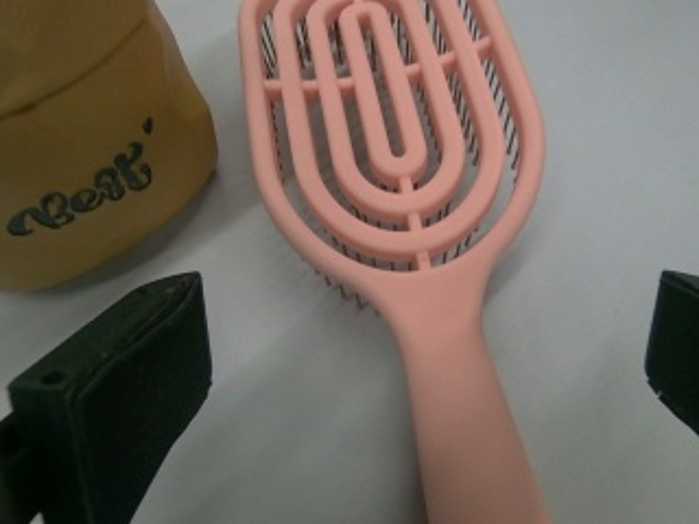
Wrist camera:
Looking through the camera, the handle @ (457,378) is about 104 millimetres away.
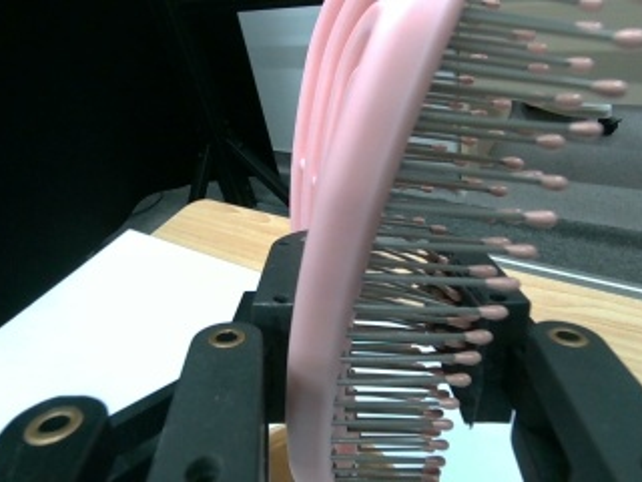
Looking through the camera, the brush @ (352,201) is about 57 millimetres away.
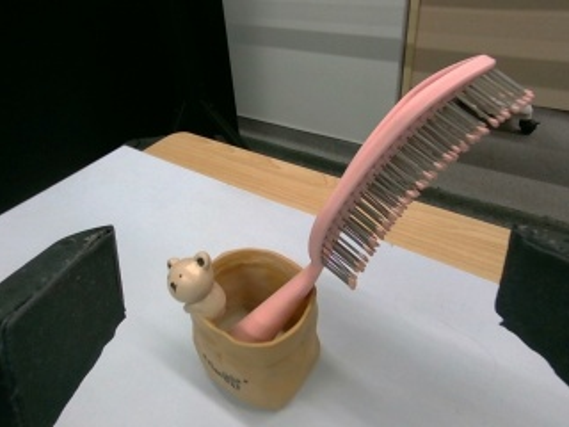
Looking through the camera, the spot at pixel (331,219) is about 167 millimetres away.
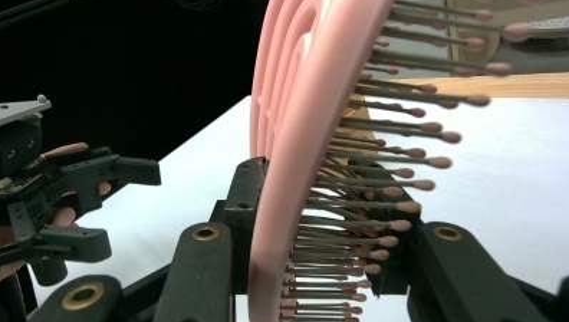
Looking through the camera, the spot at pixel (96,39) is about 1114 millimetres away.
